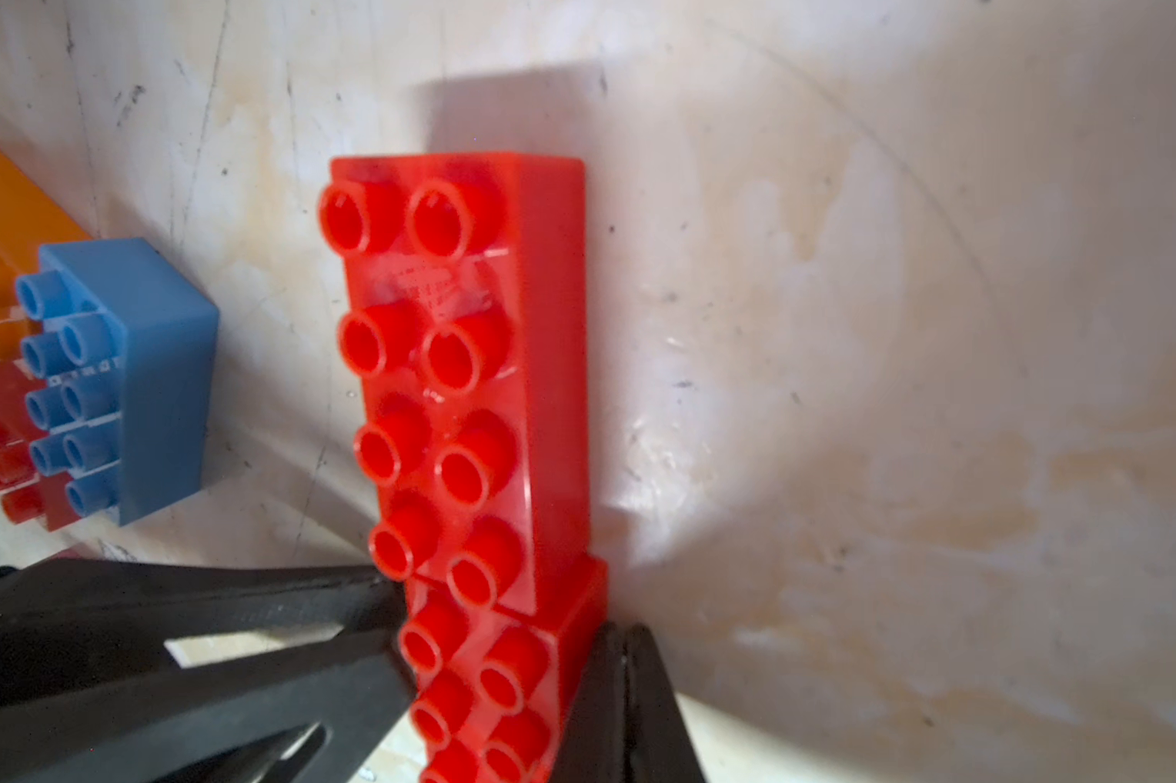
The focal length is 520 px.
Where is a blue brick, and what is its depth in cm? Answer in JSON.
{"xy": [121, 355], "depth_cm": 11.7}
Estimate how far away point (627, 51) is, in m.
0.074
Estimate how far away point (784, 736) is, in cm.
9.3
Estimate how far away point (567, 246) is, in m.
0.077
